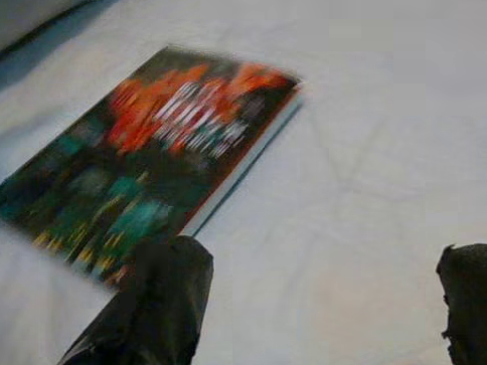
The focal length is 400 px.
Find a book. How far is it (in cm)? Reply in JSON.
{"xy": [143, 167], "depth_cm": 27.3}
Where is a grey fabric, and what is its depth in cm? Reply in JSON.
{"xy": [9, 12], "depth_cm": 35.8}
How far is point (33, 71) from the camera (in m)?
0.361
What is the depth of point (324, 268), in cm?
23.1
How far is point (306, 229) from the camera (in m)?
0.246
